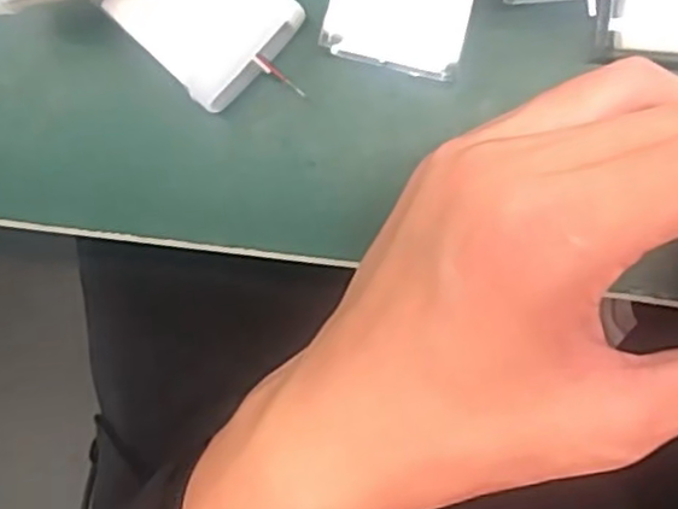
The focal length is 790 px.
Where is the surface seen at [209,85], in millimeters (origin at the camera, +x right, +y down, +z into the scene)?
(-39, -50, 230)

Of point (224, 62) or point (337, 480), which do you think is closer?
point (337, 480)

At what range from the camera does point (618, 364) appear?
201mm

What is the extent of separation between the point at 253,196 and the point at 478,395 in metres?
0.097

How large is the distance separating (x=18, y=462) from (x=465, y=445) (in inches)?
40.90

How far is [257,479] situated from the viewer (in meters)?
0.219

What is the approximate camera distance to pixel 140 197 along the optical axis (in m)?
0.253

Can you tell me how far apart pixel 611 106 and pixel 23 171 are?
18.0cm

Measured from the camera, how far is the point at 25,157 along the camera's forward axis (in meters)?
0.254

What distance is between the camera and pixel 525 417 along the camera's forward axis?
19.5 centimetres

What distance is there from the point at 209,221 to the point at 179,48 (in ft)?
0.179

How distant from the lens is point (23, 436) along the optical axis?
43.13 inches

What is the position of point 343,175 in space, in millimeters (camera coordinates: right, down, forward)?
(1, -25, 245)

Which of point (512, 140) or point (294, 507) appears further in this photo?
point (294, 507)

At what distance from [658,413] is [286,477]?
0.311ft

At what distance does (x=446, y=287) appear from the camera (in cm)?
18.3

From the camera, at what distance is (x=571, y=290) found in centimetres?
17.2

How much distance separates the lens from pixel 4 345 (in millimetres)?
1083

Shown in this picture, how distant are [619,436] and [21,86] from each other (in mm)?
207

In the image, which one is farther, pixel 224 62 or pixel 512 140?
pixel 224 62

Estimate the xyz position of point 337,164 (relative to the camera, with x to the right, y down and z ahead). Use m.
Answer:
(-0.001, -0.029, 0.246)
